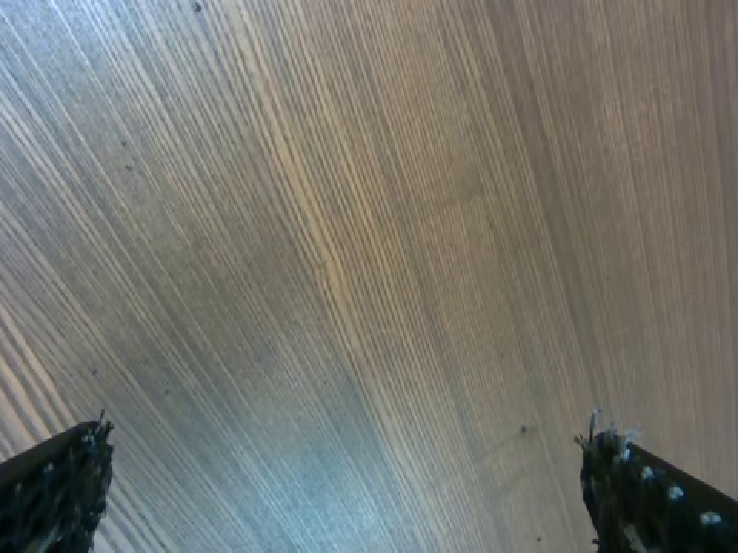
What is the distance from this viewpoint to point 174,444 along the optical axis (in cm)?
23.3

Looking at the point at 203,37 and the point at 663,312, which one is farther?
the point at 663,312

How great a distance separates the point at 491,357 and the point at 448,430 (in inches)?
2.02

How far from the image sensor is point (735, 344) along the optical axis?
39.9 centimetres

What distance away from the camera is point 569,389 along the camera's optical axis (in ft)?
1.099

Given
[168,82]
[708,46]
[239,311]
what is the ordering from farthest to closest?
1. [708,46]
2. [239,311]
3. [168,82]

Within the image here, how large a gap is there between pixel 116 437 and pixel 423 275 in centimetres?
16.7

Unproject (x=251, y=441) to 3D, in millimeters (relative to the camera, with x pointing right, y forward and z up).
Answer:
(-60, 249, -83)

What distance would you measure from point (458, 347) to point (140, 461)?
17.5 centimetres

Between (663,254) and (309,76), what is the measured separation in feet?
0.865

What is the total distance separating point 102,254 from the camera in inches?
7.88

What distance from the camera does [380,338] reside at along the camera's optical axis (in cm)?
26.5

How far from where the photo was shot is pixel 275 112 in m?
0.214

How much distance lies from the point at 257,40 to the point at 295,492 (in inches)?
8.82

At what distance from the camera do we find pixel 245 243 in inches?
8.77

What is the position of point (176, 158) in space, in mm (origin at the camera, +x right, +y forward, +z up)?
(-79, 202, 48)

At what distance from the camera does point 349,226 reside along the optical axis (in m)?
0.241

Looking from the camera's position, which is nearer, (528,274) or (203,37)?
(203,37)

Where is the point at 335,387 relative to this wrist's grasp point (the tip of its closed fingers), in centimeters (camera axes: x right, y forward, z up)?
(-1.3, 16.6, -2.4)

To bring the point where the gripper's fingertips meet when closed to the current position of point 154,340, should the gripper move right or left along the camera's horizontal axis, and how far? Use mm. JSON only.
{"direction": "left", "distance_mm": 91}

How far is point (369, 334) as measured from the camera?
26.1 cm

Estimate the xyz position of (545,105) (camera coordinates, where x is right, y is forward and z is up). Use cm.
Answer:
(9.4, 26.9, 9.2)

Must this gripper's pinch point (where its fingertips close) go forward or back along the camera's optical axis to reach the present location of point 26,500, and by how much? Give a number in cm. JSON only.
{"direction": "back", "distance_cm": 2.5}

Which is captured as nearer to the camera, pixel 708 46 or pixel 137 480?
pixel 137 480

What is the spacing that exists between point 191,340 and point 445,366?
5.55 inches

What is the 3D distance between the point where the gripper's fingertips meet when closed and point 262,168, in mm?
153

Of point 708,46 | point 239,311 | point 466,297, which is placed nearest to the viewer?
point 239,311
